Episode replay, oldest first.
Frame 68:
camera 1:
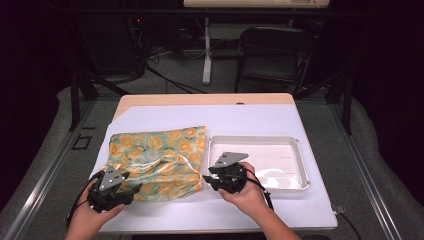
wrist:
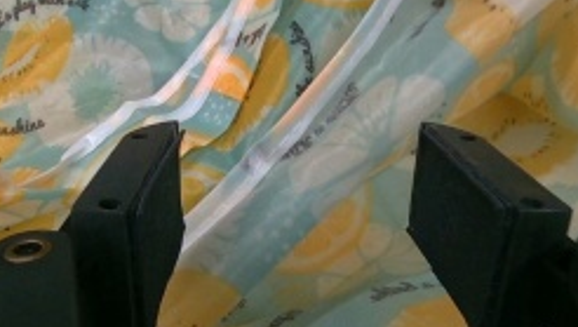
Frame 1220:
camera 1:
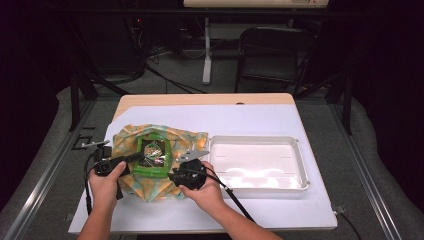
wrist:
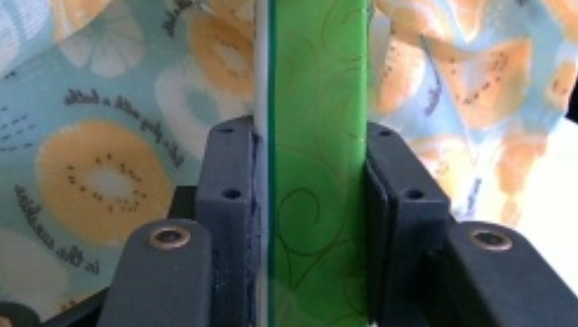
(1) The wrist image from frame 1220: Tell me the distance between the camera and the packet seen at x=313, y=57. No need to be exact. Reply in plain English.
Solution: It's 93mm away.
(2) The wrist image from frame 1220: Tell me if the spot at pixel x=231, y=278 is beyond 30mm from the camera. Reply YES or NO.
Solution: YES
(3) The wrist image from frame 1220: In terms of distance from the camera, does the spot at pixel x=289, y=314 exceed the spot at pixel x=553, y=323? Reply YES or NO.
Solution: YES
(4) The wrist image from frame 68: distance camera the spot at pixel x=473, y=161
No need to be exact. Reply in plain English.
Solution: Around 90mm.
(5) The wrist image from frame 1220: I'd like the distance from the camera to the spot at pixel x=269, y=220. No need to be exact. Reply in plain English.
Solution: That's 93mm.
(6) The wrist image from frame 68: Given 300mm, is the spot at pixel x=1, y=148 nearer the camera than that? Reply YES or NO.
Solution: YES
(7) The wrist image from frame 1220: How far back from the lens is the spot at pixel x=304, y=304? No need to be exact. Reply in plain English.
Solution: It's about 92mm away.
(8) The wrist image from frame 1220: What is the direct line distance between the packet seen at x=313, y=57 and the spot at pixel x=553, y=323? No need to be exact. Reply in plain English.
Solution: Best guess: 56mm.
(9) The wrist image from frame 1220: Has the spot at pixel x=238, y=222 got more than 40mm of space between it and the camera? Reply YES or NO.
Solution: YES
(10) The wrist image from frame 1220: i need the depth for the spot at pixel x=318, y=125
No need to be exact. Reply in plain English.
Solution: Maybe 92mm.
